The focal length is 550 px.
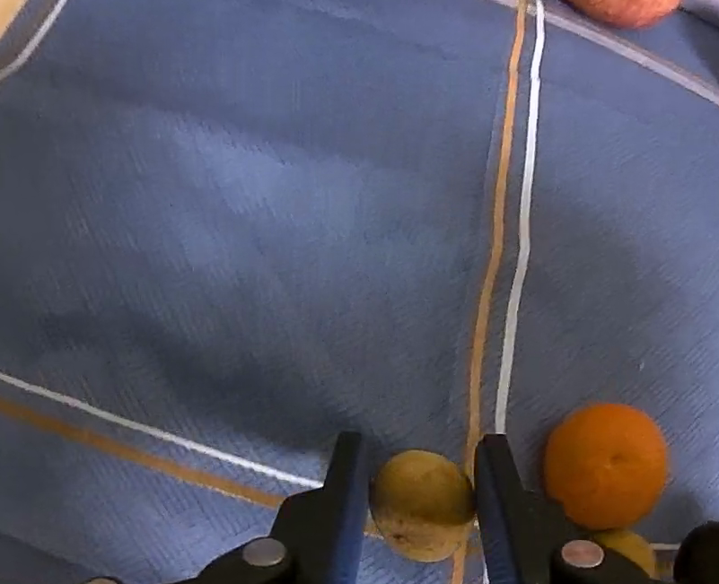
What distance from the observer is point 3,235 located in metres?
0.15

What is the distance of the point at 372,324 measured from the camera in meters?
0.16

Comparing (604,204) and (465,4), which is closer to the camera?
(604,204)

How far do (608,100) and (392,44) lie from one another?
0.319 ft

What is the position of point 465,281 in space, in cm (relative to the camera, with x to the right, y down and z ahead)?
(3.3, -0.3, 16.8)

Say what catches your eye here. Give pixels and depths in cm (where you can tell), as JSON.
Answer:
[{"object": "small brownish-yellow fruit", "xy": [422, 503], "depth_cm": 11.3}, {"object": "orange", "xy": [604, 462], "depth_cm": 12.8}, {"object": "small yellow fruit", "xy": [629, 547]}]

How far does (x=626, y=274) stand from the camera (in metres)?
0.18

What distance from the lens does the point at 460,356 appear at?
0.16m

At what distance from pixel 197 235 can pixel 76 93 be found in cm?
7.6

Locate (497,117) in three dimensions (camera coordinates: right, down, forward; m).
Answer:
(0.051, -0.066, 0.195)

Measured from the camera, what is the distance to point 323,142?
177 mm

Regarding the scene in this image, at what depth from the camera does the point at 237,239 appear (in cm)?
15.9

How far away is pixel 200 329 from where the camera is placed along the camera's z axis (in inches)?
5.83

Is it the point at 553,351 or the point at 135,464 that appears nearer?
the point at 135,464

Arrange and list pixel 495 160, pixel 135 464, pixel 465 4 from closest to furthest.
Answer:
pixel 135 464 → pixel 495 160 → pixel 465 4

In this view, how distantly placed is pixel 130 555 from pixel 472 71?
204 mm

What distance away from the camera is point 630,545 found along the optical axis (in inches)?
5.03
